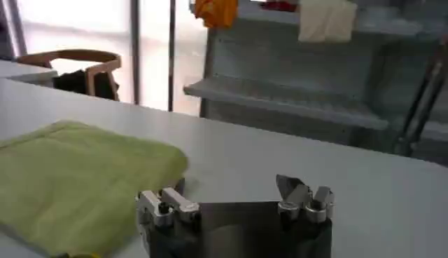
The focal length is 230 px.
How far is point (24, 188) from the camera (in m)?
0.273
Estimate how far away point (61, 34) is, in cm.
209.4
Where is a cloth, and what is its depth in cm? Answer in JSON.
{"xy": [327, 15], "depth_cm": 86.9}
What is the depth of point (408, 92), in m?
1.075
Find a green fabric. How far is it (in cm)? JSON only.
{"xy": [77, 170], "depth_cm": 31.3}
